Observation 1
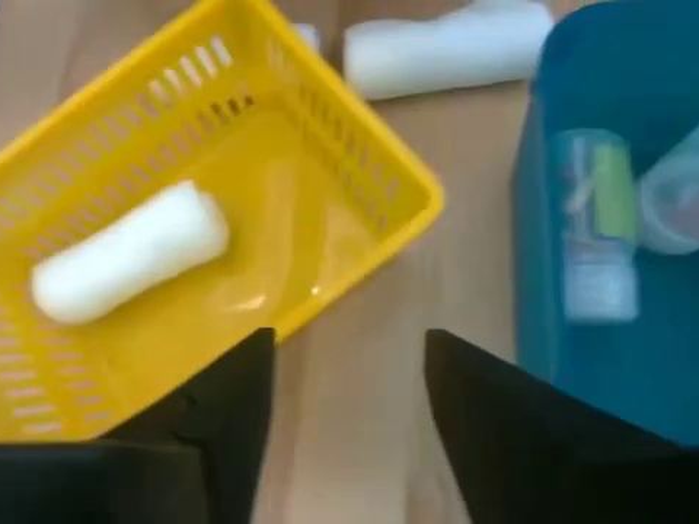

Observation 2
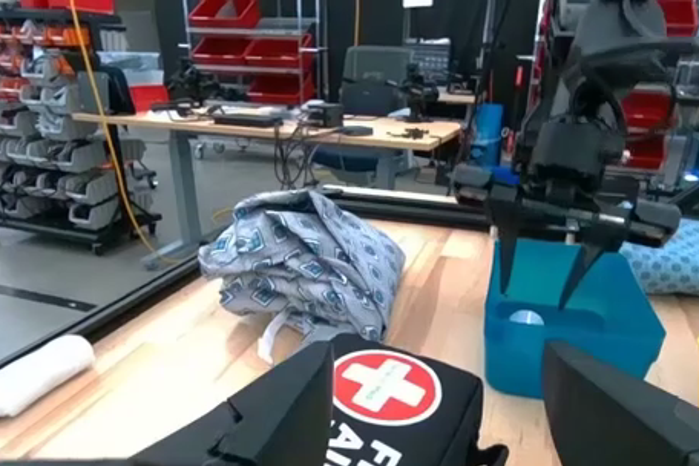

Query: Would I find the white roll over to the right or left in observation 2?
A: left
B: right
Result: A: left
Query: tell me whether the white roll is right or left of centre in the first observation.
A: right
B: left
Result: B: left
